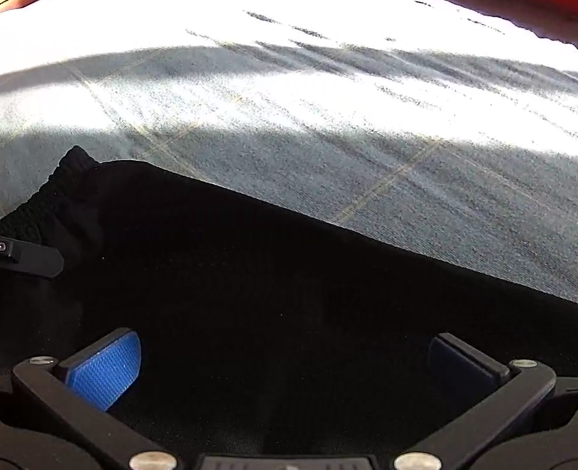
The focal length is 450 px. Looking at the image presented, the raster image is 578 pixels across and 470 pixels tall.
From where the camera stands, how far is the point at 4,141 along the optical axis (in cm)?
38.2

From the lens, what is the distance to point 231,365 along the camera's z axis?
0.219 meters

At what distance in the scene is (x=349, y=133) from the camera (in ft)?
1.135

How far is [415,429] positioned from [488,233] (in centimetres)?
13.9

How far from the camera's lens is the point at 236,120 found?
1.202 feet

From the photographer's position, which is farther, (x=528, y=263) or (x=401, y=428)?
(x=528, y=263)

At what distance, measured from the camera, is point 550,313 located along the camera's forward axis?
209mm

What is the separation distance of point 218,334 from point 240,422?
0.050 metres

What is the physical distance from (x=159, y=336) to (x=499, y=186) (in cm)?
24.6

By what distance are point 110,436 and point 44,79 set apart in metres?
0.527

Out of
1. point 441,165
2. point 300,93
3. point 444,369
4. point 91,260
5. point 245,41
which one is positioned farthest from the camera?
point 245,41

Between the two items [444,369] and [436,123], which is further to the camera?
[436,123]

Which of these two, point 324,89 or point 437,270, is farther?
point 324,89

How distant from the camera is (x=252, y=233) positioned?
0.853ft

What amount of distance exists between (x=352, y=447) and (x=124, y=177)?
0.693ft

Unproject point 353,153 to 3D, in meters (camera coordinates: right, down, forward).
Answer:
(0.048, -0.061, 0.329)

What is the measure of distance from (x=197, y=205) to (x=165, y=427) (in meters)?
0.133

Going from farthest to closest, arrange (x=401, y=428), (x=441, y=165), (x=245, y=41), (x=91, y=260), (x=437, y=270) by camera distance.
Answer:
(x=245, y=41) → (x=441, y=165) → (x=91, y=260) → (x=437, y=270) → (x=401, y=428)

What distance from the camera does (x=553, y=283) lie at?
0.238m

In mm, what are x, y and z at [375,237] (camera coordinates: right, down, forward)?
(53, 2, 273)

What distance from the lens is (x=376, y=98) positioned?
0.377m

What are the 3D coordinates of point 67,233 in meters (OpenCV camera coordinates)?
(-0.147, -0.001, 0.272)

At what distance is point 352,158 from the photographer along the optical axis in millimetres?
325
